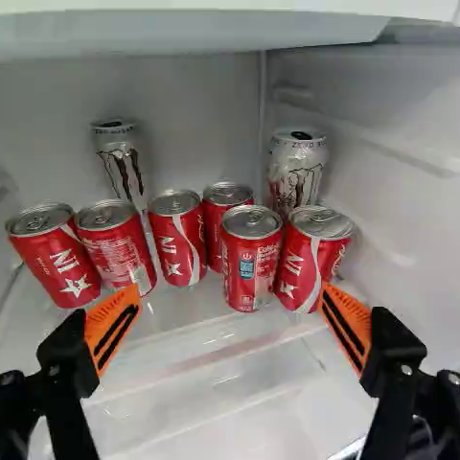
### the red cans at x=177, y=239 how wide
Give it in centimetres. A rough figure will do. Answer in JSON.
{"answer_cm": 5}

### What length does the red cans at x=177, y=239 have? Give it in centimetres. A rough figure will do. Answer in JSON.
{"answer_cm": 11}

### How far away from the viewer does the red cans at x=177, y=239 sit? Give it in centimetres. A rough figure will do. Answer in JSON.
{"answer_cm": 23}

